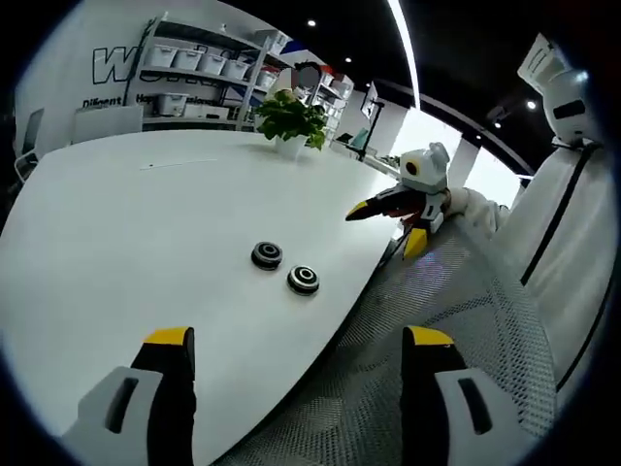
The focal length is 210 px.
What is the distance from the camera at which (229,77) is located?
1.741 m

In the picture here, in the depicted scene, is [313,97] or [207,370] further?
[313,97]

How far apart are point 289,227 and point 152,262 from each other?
259mm

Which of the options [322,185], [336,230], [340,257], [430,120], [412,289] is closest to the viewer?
[412,289]

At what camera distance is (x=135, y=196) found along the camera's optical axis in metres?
0.304

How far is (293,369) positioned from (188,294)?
0.467ft

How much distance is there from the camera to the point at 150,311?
163 mm

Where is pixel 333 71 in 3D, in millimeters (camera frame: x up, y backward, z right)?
(3790, -3562, 632)

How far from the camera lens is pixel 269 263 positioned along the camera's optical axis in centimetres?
27.7

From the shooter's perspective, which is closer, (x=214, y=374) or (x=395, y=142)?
(x=214, y=374)

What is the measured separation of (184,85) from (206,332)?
295.8cm

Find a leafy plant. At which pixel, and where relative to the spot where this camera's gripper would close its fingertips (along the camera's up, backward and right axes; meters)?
(290, 119), offset (0.581, -0.700, -0.072)

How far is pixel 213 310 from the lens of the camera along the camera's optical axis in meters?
0.201

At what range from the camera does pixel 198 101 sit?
2.080m

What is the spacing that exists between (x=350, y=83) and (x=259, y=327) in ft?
17.751

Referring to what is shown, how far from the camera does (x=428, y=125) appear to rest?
416.6 centimetres

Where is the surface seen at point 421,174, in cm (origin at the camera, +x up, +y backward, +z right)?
(9.7, -27.5, 18.1)

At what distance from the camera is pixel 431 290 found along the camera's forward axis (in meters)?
0.241
